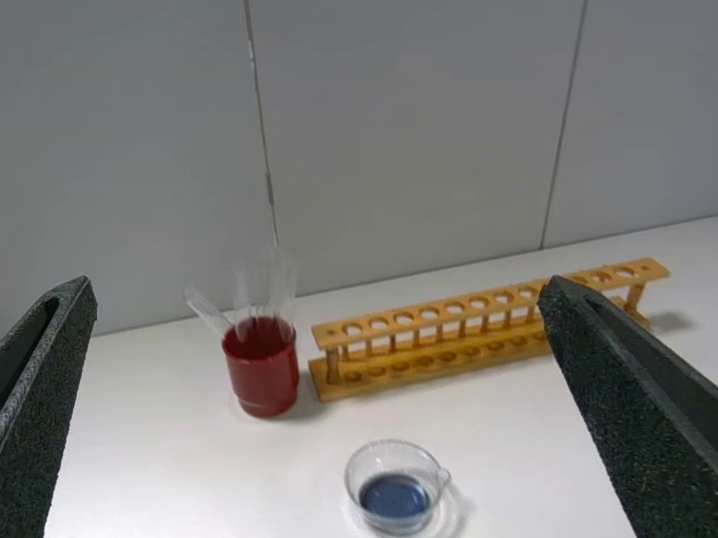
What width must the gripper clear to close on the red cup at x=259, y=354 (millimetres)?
I'd say 73mm.
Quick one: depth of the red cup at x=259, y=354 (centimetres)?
Close to 66.3cm.
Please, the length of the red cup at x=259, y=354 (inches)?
It measures roughly 4.3in.
